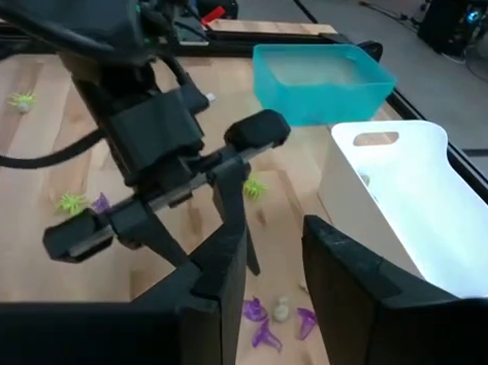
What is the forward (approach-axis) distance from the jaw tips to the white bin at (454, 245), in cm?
19.8 centimeters
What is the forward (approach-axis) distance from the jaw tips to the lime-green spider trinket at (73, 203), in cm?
19.9 centimeters
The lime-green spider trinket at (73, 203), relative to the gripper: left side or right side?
Left
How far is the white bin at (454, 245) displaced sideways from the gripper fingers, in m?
0.198 meters right
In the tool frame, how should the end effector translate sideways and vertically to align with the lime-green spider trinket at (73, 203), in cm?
18.2 centimeters left, 8.2 centimeters down
